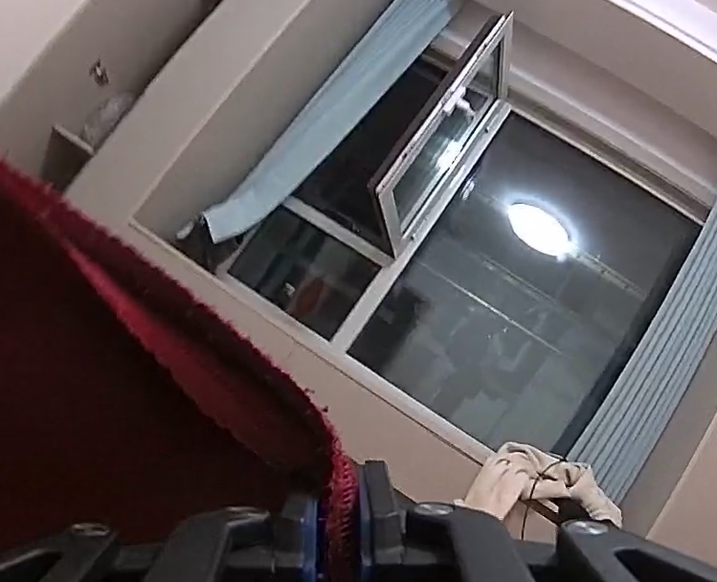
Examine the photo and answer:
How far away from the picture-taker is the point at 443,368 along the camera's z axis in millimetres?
2775

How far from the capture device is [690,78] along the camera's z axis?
7.713ft

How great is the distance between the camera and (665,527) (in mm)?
1784

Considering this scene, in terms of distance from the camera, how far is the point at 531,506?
71.76 inches

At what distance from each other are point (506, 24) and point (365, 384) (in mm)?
1413

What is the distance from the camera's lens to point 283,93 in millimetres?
2546

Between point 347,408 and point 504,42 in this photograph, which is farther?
point 504,42

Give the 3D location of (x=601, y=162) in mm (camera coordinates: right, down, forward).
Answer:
(1043, -555, 2886)

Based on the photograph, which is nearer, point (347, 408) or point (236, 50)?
point (347, 408)

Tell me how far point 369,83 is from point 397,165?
23.35 inches

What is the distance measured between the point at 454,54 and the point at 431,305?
107.4cm

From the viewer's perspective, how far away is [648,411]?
2306 millimetres

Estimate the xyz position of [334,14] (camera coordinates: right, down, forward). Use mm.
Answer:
(-86, -1044, 2540)

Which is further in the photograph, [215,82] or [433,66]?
[433,66]

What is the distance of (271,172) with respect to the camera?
8.304 feet

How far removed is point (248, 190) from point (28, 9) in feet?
3.31

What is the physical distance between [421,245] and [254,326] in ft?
3.51

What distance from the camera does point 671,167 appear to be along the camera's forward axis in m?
2.70

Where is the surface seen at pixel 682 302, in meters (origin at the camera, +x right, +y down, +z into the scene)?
(1.190, 0.038, 2.419)

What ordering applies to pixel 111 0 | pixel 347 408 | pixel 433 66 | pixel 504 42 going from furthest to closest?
1. pixel 433 66
2. pixel 504 42
3. pixel 111 0
4. pixel 347 408

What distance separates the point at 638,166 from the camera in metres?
2.78

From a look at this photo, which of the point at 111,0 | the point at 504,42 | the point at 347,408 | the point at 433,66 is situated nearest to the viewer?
the point at 347,408

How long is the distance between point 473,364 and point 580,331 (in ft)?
1.53
